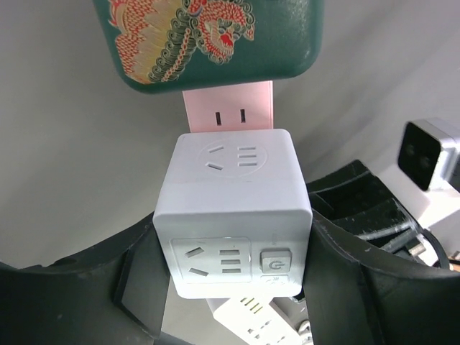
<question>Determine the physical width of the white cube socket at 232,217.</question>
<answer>approx. 5.8 centimeters</answer>
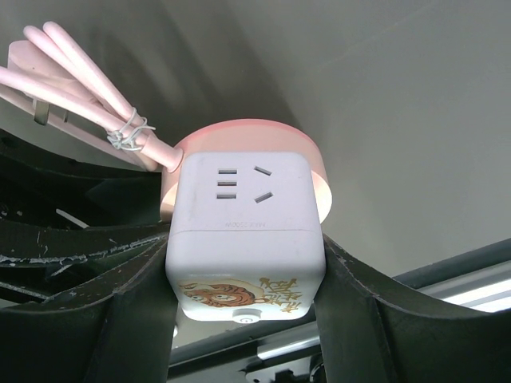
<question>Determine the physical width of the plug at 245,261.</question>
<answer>approx. 5.3 centimeters</answer>
